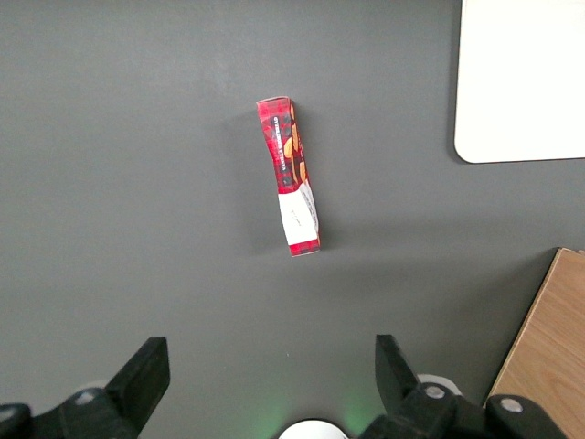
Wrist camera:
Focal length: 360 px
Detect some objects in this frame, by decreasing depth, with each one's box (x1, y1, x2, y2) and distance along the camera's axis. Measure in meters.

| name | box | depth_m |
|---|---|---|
| brown wooden board | [490, 249, 585, 439] | 0.558 |
| red snack bar | [257, 97, 320, 256] | 0.447 |

